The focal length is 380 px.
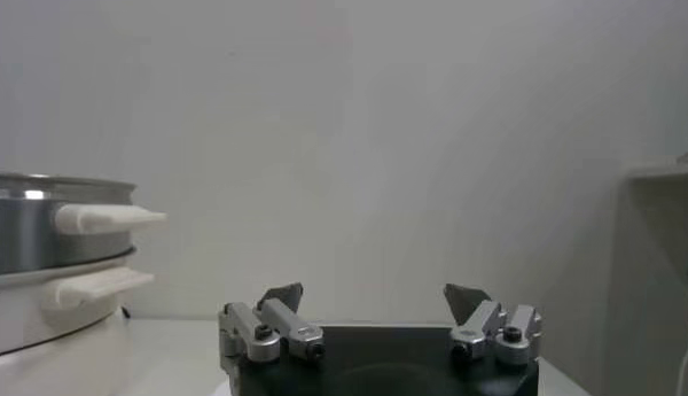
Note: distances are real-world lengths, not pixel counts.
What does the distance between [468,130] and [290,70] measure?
33.0cm

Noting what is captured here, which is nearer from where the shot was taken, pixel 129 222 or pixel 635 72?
pixel 129 222

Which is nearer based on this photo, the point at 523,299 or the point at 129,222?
the point at 129,222

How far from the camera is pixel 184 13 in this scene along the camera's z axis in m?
0.669

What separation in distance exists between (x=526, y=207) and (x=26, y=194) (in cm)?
67.5

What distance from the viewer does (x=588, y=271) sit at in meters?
0.659

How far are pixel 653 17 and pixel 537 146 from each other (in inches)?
12.54

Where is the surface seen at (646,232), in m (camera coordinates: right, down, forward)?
(0.551, 0.062, 0.658)

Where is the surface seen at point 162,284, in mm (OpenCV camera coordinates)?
(-316, 150, 661)

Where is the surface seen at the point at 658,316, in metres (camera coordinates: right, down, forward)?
(0.577, 0.216, 0.659)

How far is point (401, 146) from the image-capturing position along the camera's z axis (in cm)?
65.9

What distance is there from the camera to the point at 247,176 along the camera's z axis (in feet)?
2.167

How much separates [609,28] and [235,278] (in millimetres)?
806

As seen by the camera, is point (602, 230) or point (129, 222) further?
point (602, 230)

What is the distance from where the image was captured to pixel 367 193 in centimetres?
65.8

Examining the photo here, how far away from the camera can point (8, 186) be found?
0.274 meters

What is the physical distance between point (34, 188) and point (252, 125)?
40.0 centimetres

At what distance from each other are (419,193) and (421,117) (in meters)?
0.133

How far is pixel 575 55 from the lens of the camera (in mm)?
661

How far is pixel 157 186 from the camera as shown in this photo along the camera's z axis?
0.662 m

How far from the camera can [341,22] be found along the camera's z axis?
2.177 ft
